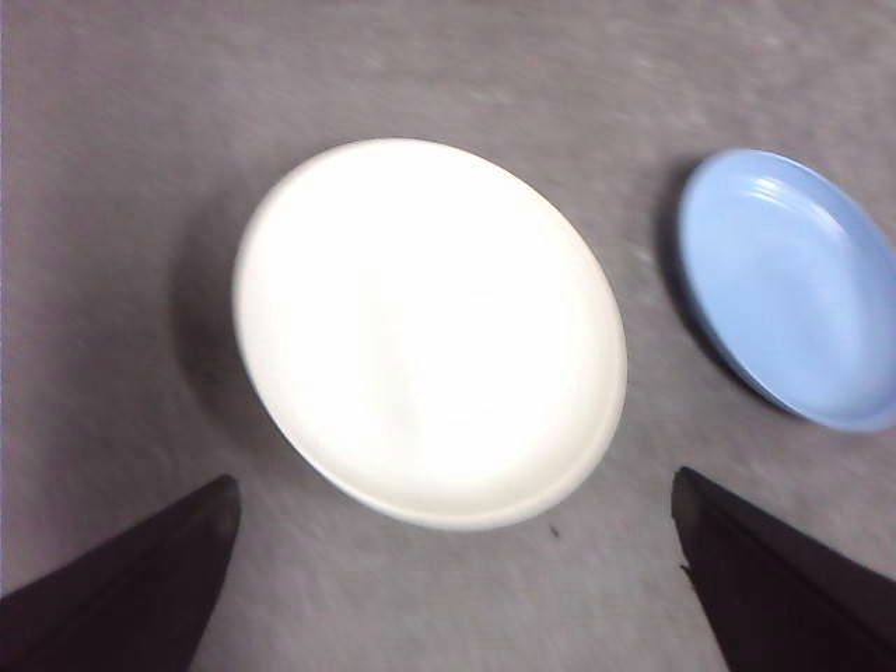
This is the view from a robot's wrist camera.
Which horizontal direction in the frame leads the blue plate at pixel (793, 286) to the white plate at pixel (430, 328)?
left
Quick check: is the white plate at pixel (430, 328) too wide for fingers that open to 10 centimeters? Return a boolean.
true
